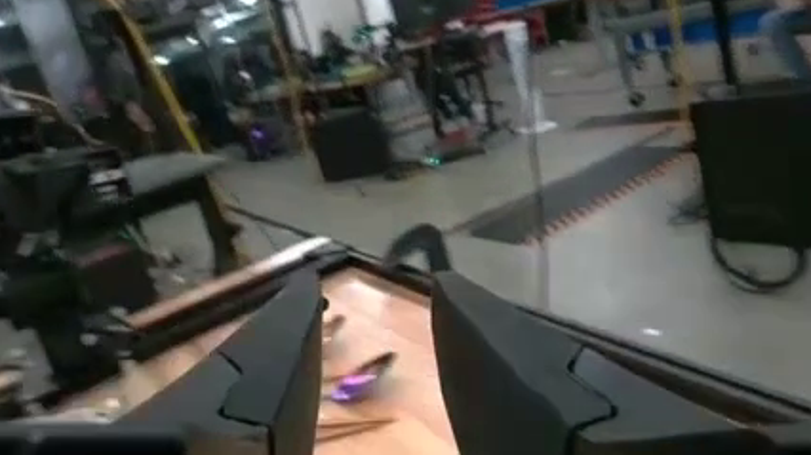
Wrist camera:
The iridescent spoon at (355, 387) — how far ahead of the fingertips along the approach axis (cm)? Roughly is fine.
34
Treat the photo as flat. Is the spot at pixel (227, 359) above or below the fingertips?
below
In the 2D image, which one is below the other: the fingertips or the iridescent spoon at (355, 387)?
the iridescent spoon at (355, 387)
